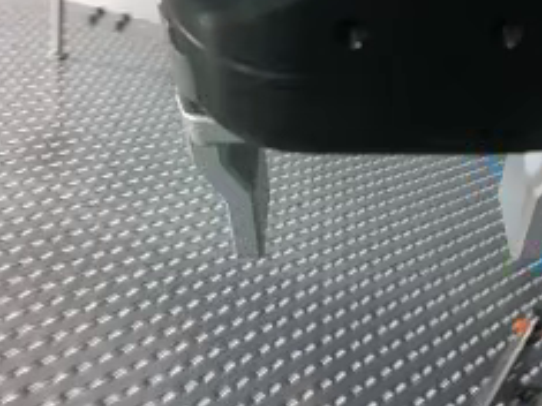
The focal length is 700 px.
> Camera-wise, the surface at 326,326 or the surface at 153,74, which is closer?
The surface at 326,326.
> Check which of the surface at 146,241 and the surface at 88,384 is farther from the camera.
The surface at 146,241.
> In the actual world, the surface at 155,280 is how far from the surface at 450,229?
~27.1 centimetres.
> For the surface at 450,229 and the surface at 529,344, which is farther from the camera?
The surface at 450,229.
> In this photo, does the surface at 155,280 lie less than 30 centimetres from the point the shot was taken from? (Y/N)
N.
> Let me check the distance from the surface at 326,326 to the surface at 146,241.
~14.6 centimetres.
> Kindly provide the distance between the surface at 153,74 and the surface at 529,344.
~57.4 centimetres.
